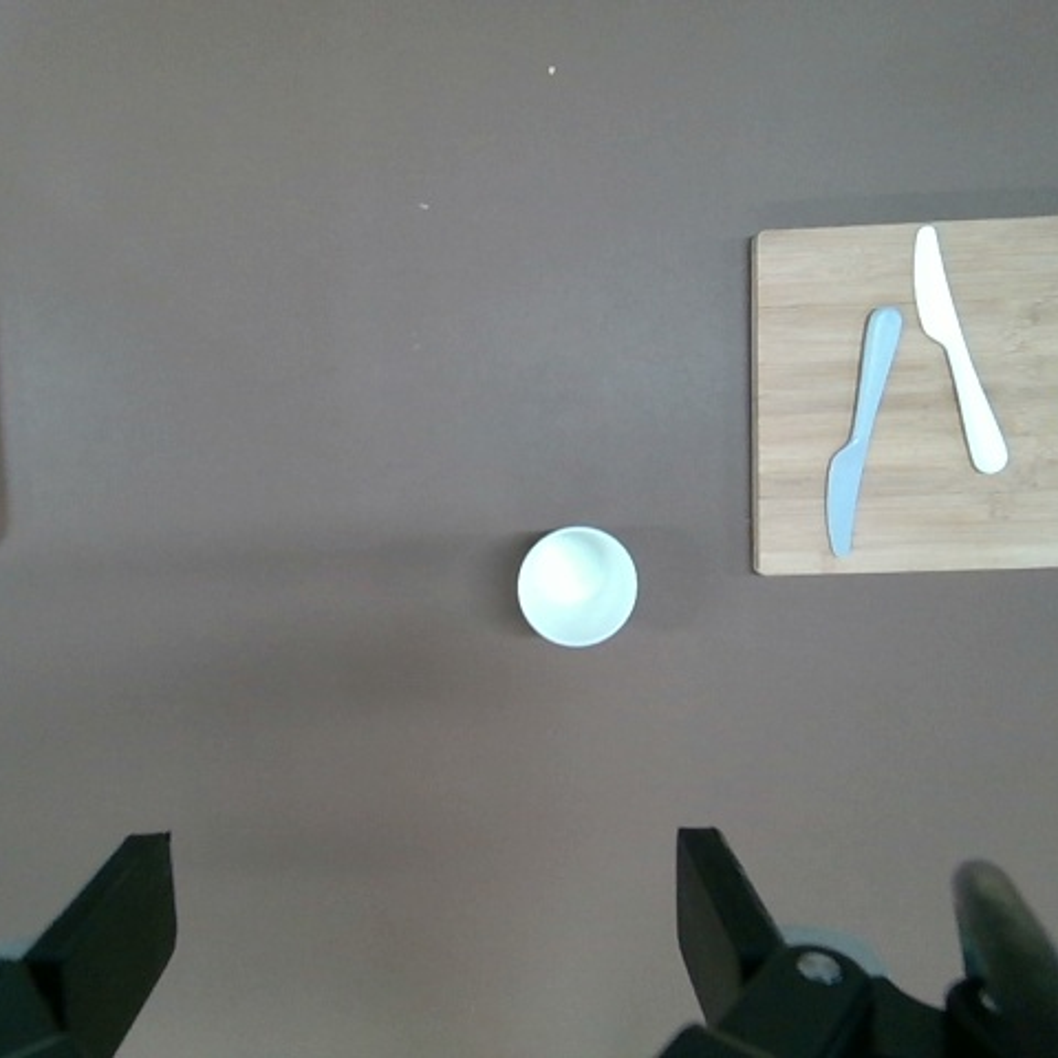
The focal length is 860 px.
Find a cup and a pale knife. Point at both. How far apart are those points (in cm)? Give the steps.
Cup: pixel (576, 585), depth ≈ 60.4 cm
Pale knife: pixel (988, 450), depth ≈ 59.4 cm
Difference across the image ≈ 30.4 cm
Depth difference = 60.4 - 59.4 = 1.0 cm
Total distance = √(difference across the image² + depth difference²) = √(30.4² + 1.0²) = 30.4 cm
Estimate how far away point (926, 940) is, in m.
0.642
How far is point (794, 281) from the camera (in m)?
0.590
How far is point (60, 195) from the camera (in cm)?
61.4
